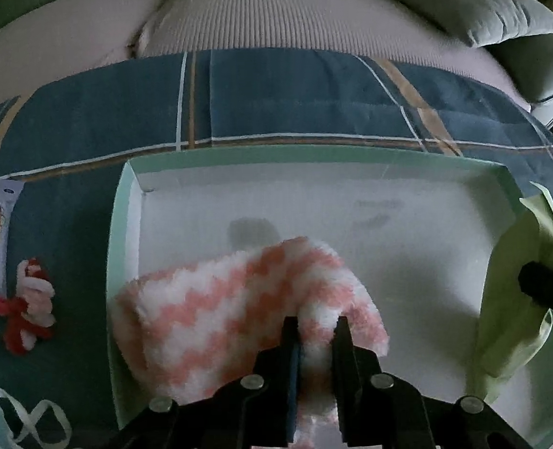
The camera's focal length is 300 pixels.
Give the pixel coordinates of the plaid blanket.
(290, 103)
Estimate depth: the fluffy pink-and-white sock seen at (237, 309). Answer in cm.
10.6 cm
What's the depth of the spot at pixel (229, 103) in this frame? Answer in cm.
20.4 cm
